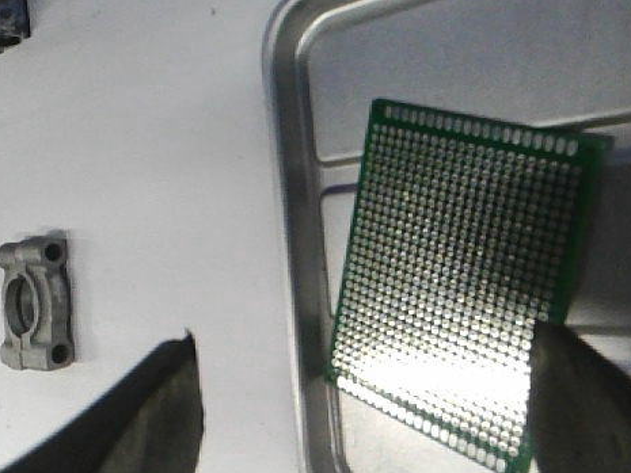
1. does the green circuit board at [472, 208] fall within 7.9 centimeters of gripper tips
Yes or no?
yes
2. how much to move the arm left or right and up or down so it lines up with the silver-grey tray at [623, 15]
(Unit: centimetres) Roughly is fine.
5 centimeters right and 6 centimeters up to line up with the silver-grey tray at [623, 15].
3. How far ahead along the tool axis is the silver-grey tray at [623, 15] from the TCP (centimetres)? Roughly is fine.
Around 4 centimeters to go.
